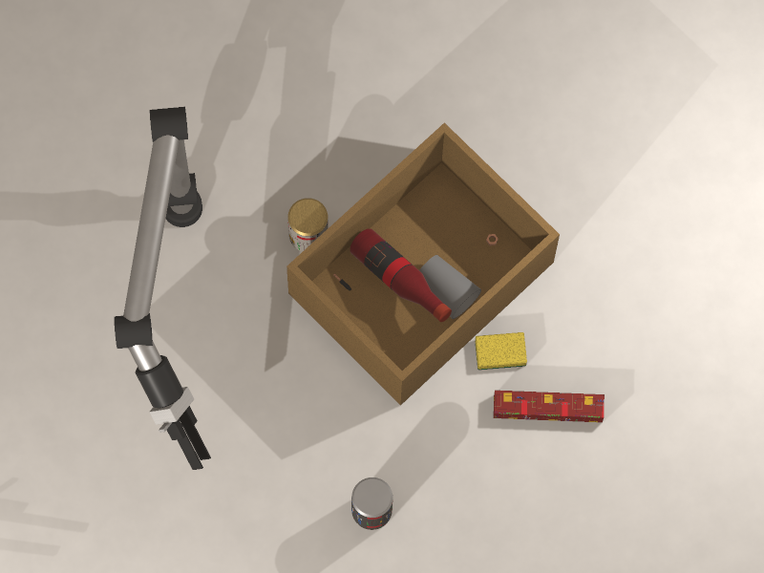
1. How far is the bottle seen at (396,272) from me, looking through this camera in metres?
5.50
2. Distance from the can seen at (307,222) to the bottle seen at (396,272) in metres?
0.19
3. What's the depth to the can seen at (307,222) in metres?
5.51
4. What distance is the cup seen at (450,286) from the camera at in metres?
5.51
5. Quick one: depth of the box seen at (548,406) in metres?
5.49
6. distance from camera to the spot at (198,56) in metres?
5.72
7. What is the depth value of the spot at (307,458) in metres?
5.49
8. Estimate the distance between the camera and the spot at (128,439). [metres]
5.50
